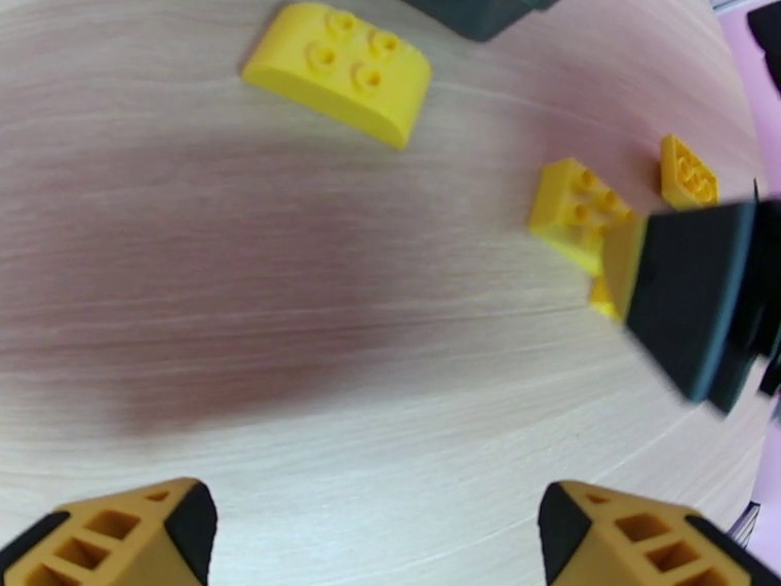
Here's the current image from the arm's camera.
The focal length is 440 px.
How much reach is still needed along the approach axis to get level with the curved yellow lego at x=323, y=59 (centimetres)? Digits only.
8.3

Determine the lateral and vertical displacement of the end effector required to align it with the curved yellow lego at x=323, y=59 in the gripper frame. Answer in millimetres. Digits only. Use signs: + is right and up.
-18, 95

